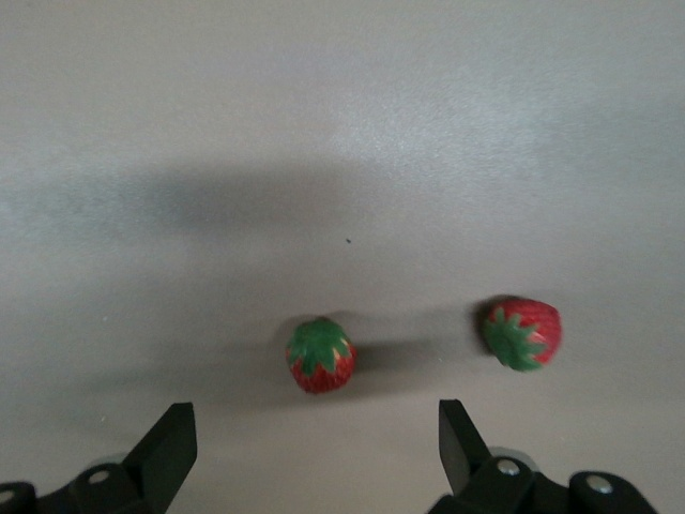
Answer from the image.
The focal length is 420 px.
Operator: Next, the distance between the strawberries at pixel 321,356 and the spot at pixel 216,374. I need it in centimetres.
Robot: ~6.4 cm.
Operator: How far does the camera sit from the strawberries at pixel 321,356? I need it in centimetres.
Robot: ~17.5 cm.
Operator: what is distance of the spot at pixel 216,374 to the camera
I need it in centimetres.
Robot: ~20.5 cm.
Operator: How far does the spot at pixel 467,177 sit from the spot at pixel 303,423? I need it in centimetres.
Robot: ~14.5 cm.
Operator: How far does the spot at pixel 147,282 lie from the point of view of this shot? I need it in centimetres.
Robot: ~19.6 cm.
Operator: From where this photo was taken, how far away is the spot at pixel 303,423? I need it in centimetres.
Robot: ~21.0 cm.
